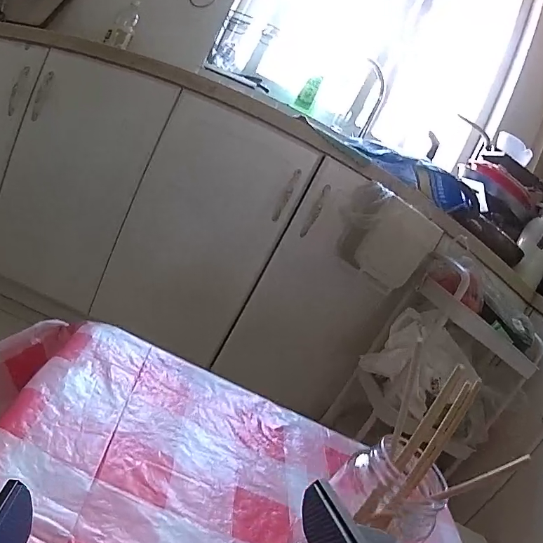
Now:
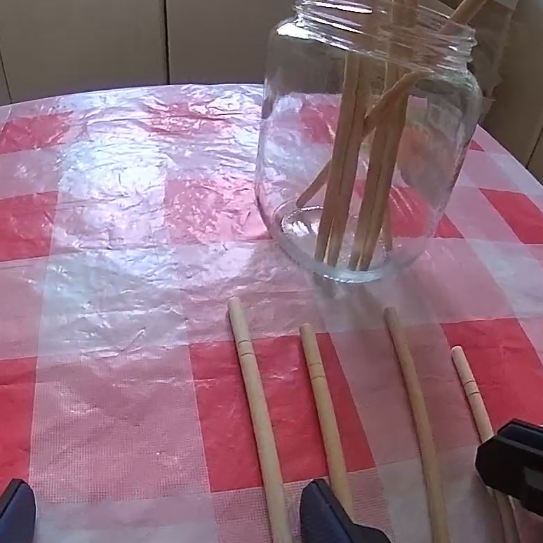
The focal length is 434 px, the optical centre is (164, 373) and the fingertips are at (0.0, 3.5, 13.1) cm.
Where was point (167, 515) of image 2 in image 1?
out of view
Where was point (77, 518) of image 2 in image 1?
out of view
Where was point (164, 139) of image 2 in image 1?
[241, 447]
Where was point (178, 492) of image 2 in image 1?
out of view
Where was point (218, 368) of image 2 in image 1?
out of view
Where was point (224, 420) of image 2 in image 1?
out of view
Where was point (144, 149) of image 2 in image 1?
[229, 450]
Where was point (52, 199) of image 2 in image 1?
[170, 464]
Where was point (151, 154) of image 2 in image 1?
[232, 458]
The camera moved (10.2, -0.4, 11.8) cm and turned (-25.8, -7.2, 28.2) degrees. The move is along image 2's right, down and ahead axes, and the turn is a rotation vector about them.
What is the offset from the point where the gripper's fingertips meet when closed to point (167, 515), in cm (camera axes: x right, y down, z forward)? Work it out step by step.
Same point in image 1: out of view, so can't triangulate
Depth by eye ~ 12.2 cm
Right of the camera ~ 0.1 cm
Down from the camera ~ 4.2 cm
From the fingertips = (right, down, depth) - fingertips = (0.1, 4.2, 12.2) - (0.0, 3.5, 13.1) = (0.1, 0.7, -0.9) cm
If I closed now, would that point be between the fingertips? yes
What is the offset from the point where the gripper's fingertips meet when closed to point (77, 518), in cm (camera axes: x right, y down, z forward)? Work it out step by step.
Same point in image 1: out of view, so can't triangulate
Depth by eye ~ 12.2 cm
Right of the camera ~ -2.6 cm
Down from the camera ~ 4.3 cm
From the fingertips = (right, down, depth) - fingertips = (-2.6, 4.3, 12.2) - (0.0, 3.5, 13.1) = (-2.6, 0.8, -0.9) cm
If I closed now, would that point be between the fingertips? maybe
